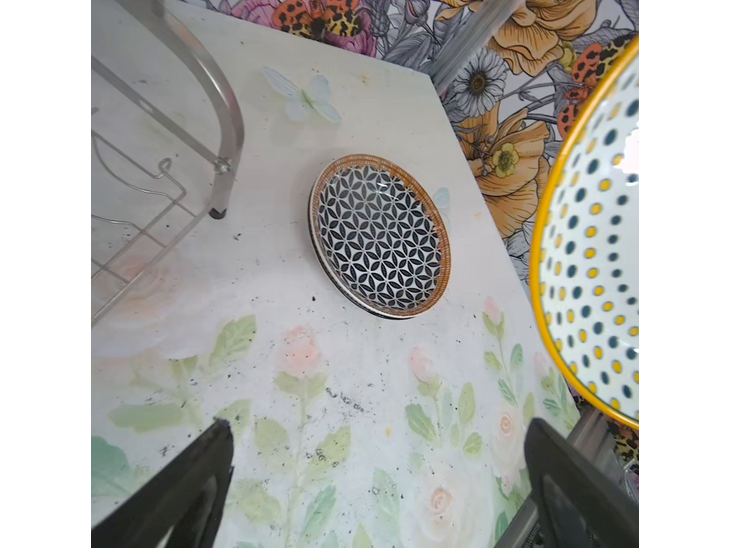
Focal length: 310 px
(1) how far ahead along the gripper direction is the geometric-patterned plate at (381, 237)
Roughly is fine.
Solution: About 317 mm, forward only.
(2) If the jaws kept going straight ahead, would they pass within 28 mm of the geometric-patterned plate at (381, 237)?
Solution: no
